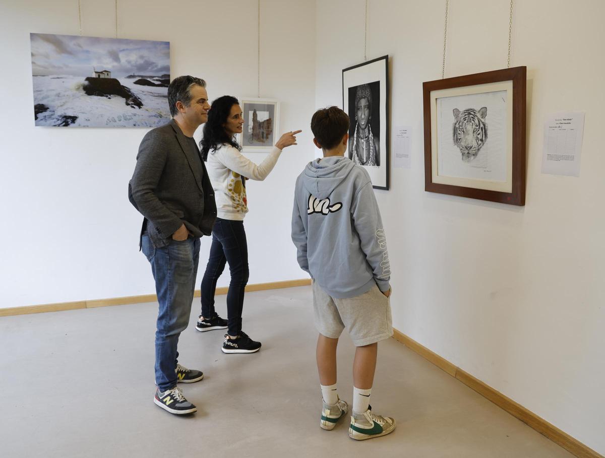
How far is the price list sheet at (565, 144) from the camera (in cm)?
230.9
